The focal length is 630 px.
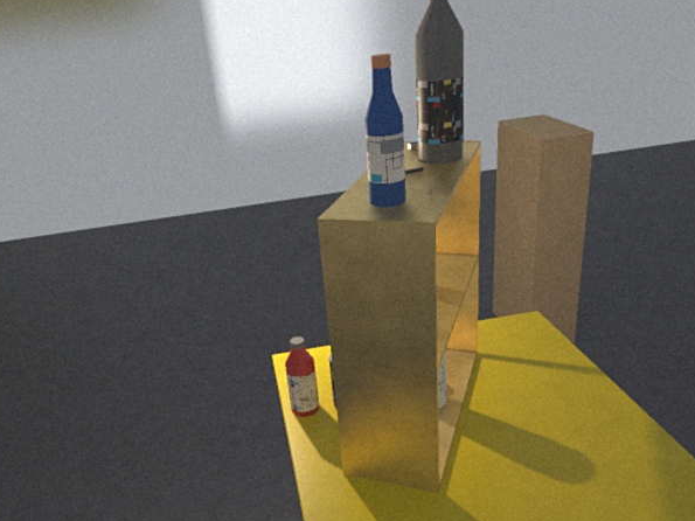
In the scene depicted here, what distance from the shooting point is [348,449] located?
3.911ft

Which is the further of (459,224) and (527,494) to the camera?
(459,224)

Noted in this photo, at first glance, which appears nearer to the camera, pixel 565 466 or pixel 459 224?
pixel 565 466

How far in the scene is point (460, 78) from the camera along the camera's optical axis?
1194mm

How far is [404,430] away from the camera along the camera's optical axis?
1.130 meters

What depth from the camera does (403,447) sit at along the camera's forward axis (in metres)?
1.148

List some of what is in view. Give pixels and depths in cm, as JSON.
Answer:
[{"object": "bottle", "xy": [301, 380], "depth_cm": 135.9}]

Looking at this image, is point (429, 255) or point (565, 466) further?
point (565, 466)

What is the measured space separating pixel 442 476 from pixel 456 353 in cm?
43.3

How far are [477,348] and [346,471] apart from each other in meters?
0.525

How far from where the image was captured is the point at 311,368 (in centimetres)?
136.2

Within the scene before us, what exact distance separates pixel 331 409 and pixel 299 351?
170 mm

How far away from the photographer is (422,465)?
1.150 metres

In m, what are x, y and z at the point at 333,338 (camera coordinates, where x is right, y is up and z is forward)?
(-0.025, -0.136, 1.097)

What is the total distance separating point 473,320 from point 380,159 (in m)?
0.674

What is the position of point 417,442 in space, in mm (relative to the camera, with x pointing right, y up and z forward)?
(126, -328, 1132)

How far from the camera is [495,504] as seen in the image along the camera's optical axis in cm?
113.4

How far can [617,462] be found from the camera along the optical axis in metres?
1.215
